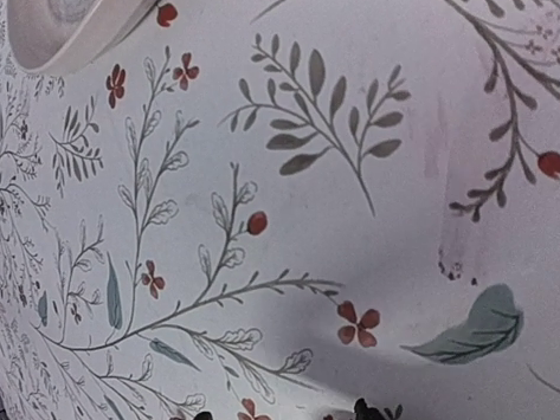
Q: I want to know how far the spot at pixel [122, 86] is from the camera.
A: Approximately 14.7 centimetres.
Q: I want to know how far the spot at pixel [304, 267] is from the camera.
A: Approximately 10.2 centimetres.
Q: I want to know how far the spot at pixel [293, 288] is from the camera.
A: Approximately 10.5 centimetres.
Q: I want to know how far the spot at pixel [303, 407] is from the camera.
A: Approximately 10.7 centimetres.
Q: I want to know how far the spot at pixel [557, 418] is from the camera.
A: Approximately 6.5 centimetres.
